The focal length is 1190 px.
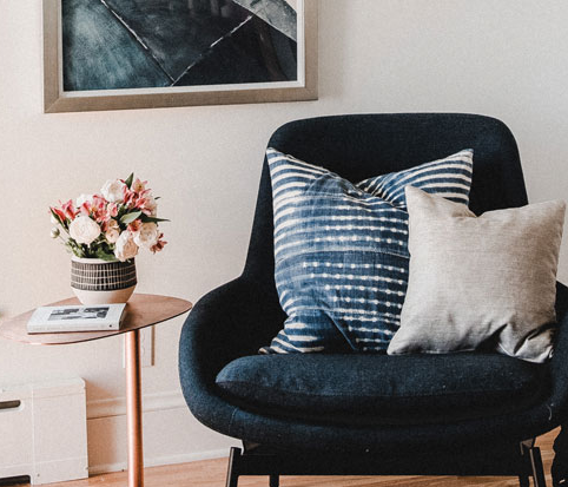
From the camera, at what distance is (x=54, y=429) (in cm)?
353

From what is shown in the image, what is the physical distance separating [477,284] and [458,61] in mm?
1112

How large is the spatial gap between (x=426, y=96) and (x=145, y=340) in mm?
1178

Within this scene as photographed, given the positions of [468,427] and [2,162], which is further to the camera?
[2,162]

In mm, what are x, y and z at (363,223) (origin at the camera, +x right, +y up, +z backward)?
(212, 54, -3173)

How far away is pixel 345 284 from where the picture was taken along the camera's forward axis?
313 centimetres

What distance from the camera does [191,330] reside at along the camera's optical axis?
9.73 ft

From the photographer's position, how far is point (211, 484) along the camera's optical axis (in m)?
3.55

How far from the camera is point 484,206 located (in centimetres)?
340

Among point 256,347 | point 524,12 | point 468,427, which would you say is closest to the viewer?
point 468,427

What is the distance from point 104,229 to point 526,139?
4.95 ft

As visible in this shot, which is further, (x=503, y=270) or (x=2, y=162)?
(x=2, y=162)

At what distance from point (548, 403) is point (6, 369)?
1.63 meters

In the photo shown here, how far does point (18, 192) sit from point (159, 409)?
0.79m

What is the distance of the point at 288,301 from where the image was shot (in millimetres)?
3203

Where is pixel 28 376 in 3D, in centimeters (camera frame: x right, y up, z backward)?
(-75, -39, -358)

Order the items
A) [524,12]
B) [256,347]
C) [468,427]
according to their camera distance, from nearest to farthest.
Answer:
[468,427] → [256,347] → [524,12]

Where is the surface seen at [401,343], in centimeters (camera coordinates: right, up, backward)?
(29, -25, -301)

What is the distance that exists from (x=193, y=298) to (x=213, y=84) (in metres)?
0.66

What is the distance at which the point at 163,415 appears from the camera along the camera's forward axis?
370 cm

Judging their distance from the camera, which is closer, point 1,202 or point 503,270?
point 503,270

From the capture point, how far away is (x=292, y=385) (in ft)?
9.04

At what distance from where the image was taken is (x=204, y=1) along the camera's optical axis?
357 cm
